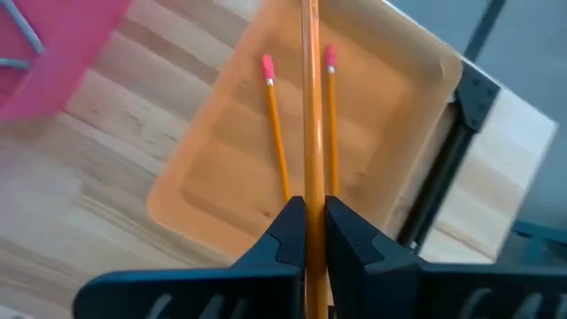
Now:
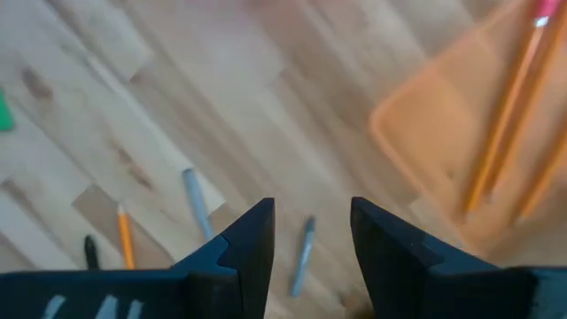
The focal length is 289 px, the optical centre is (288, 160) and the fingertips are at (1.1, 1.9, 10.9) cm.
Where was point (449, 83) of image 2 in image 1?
[229, 144]
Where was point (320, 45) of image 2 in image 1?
[108, 154]
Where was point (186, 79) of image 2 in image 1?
out of view
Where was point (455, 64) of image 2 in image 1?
[224, 128]
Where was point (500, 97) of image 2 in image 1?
[273, 140]
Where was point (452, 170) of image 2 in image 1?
[266, 210]
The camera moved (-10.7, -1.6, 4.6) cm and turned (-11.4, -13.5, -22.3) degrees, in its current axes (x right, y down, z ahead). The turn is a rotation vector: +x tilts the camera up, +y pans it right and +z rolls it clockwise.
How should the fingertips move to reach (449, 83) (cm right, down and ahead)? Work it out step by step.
Same point in image 1: (229, 144)
Lens distortion: small
With the camera's turn undone = (229, 144) rotated by (11.4, 13.5, 22.3) degrees = (318, 78)
Shift in x = 318 - 449 = -131 px
Pixels from centre = 318 - 288 = 30 px
Depth = (focal length · move right - pixels from centre · move ahead) / shift = (289 · (-10.7) - 30 · 4.6) / (-131) = (-3092.3 - 138) / (-131) = -3230.3 / (-131) = 24.7 cm
Right of the camera = (x - centre x) · depth / focal length = (449 - 288) · 24.7 / 289 = 13.8 cm
Down from the camera = (y - centre y) · depth / focal length = (83 - 160) · 24.7 / 289 = -6.6 cm
Offset = (right, down, depth) - fingertips = (13.8, -6.6, 24.7) - (1.1, 1.9, 10.9) = (12.7, -8.5, 13.8) cm
Between the fingers? no
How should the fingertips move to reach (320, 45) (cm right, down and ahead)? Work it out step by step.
Same point in image 1: (108, 154)
Lens distortion: small
With the camera's turn undone = (108, 154) rotated by (11.4, 13.5, 22.3) degrees = (210, 48)
Shift in x = 210 - 320 = -110 px
Pixels from centre = 210 - 288 = -78 px
Depth = (focal length · move right - pixels from centre · move ahead) / shift = (289 · (-10.7) - (-78) · 4.6) / (-110) = (-3092.3 - (-358.8)) / (-110) = -2733.5 / (-110) = 24.9 cm
Right of the camera = (x - centre x) · depth / focal length = (320 - 288) · 24.9 / 289 = 2.8 cm
Down from the camera = (y - centre y) · depth / focal length = (45 - 160) · 24.9 / 289 = -9.9 cm
Offset = (right, down, depth) - fingertips = (2.8, -9.9, 24.9) - (1.1, 1.9, 10.9) = (1.7, -11.8, 14.0) cm
Between the fingers? no
